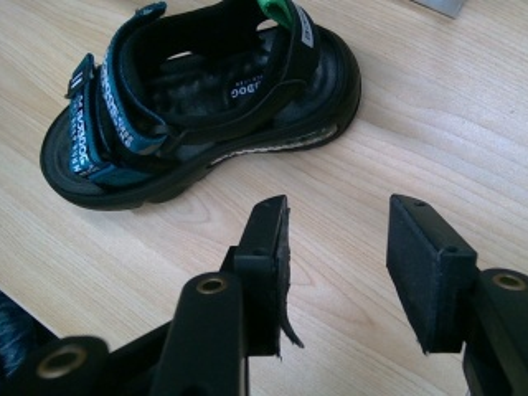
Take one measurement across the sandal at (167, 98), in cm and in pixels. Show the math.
Real size ≈ 17.9 cm
Opposite edges: (43, 143), (338, 38)
Size in the image = √((338 − 43)² + (143 − 38)²) = 313 px
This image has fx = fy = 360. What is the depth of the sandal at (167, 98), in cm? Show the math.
Distance = focal length × real size / size in the image = 360 × 17.9 / 313 = 20.6 cm
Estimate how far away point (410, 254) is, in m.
0.086
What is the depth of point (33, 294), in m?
0.238
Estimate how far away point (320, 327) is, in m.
0.204
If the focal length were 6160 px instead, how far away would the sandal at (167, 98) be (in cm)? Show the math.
Distance = focal length × real size / size in the image = 6160 × 17.9 / 313 = 352.3 cm
